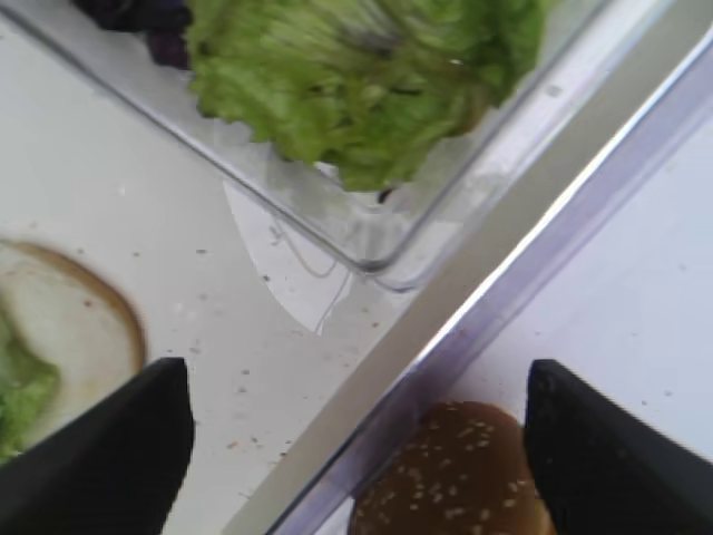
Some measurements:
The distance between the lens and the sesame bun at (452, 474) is 170 millimeters.
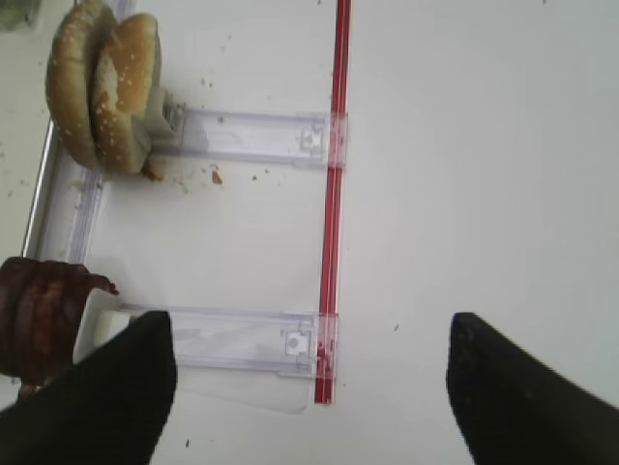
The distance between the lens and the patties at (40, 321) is 234 millimeters.
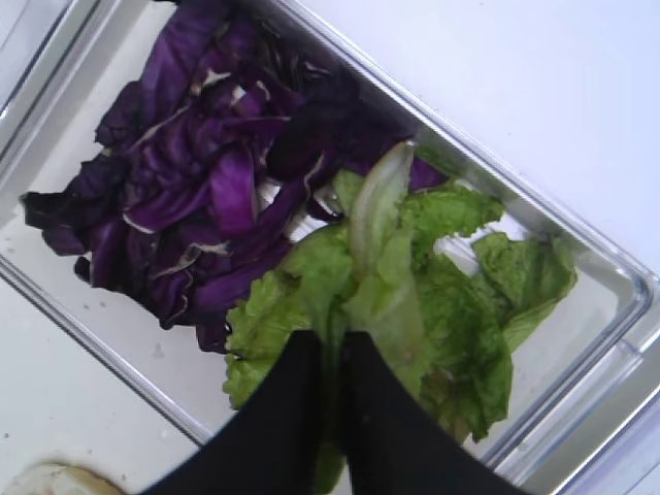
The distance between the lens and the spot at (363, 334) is 115 millimeters.
